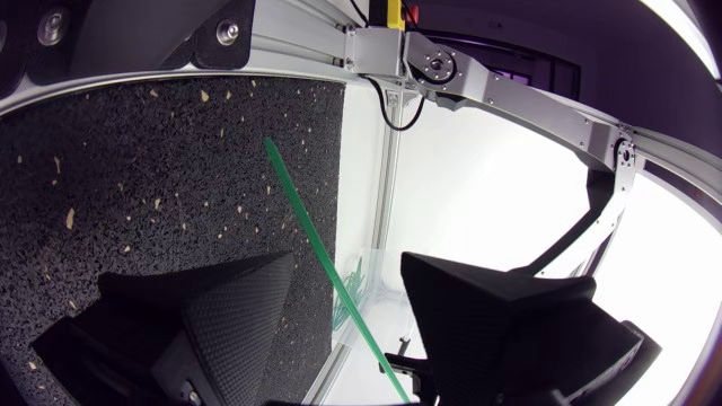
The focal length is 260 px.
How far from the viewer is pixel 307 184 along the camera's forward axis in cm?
29.1

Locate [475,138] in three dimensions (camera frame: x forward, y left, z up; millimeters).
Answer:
(637, -343, 143)

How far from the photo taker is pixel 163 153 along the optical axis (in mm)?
113

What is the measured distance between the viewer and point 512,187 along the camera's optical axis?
0.64 meters

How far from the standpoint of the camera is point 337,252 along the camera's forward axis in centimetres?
48.3

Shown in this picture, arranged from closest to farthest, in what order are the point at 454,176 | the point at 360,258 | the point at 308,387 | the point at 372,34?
the point at 372,34, the point at 308,387, the point at 360,258, the point at 454,176

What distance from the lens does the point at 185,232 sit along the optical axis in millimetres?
138

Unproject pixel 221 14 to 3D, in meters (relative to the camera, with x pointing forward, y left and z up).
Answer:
(0.091, 0.062, 0.085)

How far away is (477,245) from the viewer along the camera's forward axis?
0.73 metres

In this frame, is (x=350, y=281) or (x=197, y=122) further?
(x=350, y=281)

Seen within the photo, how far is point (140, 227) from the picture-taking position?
0.10 m

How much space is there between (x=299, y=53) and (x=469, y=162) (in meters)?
0.61

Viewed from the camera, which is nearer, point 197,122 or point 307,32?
point 197,122

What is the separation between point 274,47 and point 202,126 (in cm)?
7.3

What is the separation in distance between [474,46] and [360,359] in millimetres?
2638

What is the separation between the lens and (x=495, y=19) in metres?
1.84

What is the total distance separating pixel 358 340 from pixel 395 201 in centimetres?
42.4
